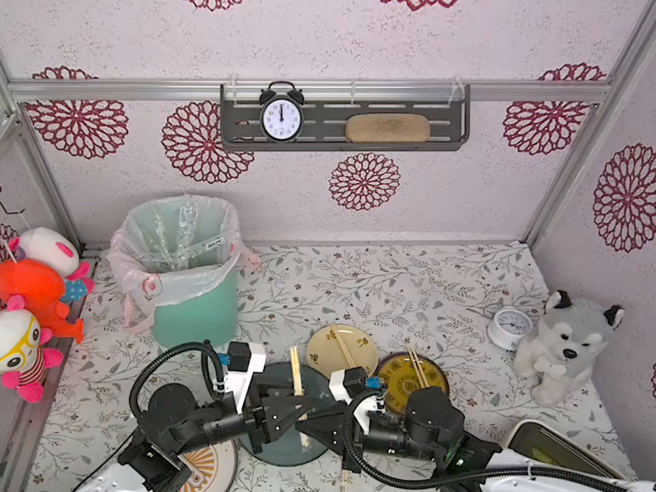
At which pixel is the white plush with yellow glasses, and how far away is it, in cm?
(11, 345), 80.2 cm
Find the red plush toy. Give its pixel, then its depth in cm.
(38, 283), 91.0 cm
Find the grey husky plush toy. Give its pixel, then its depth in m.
(556, 359), 0.863 m
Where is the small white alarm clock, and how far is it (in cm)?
(510, 324), 103.6 cm
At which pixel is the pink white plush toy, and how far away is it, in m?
(42, 245), 0.954 m
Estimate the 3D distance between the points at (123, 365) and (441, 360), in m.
0.678
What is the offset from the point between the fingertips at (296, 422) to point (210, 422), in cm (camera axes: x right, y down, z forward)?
-11.8, -1.7, -6.3
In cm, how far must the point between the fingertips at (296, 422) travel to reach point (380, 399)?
13.6
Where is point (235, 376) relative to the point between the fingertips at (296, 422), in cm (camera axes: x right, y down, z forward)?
-8.3, -8.1, -7.8
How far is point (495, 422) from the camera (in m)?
0.932
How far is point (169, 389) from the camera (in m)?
0.602
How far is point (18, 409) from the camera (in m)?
1.005
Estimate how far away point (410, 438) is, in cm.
65.2
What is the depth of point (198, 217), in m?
0.966
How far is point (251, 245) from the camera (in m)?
1.245
